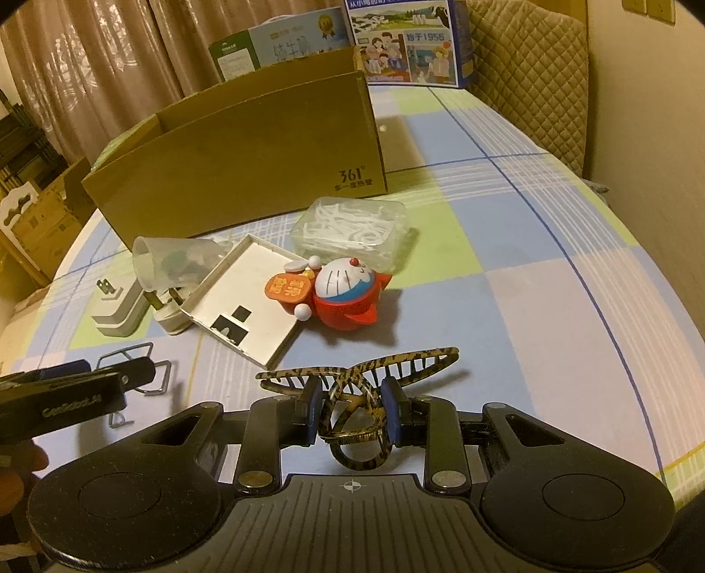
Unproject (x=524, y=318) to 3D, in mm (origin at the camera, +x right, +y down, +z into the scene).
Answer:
(113, 8, 196)

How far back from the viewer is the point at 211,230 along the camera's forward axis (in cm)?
34.2

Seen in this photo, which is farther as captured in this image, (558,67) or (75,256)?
(558,67)

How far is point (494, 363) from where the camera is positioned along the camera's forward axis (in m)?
0.183

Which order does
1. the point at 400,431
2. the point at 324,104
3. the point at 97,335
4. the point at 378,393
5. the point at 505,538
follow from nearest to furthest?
1. the point at 505,538
2. the point at 400,431
3. the point at 378,393
4. the point at 324,104
5. the point at 97,335

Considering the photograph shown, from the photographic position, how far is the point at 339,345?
0.707 ft

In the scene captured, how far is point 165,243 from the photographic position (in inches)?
8.76

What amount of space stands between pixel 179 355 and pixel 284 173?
18.9 cm

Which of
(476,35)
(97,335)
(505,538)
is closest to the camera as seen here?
(505,538)

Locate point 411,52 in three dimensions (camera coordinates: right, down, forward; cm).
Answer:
(11.3, -48.4, 48.8)

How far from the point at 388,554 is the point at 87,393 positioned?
171 millimetres

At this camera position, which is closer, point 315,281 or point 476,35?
point 315,281

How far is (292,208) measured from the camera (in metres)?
0.326

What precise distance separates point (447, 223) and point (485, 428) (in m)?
0.220

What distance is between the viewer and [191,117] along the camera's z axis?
0.410 metres

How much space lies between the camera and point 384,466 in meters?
0.147

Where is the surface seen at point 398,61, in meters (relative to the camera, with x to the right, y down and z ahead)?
(0.092, -0.483, 0.519)

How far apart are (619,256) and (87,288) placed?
2.008 ft

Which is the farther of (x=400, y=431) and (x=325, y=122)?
(x=325, y=122)

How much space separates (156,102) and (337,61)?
1430 millimetres

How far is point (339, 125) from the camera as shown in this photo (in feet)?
0.833

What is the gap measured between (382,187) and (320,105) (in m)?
0.104

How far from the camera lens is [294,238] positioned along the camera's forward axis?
0.852ft
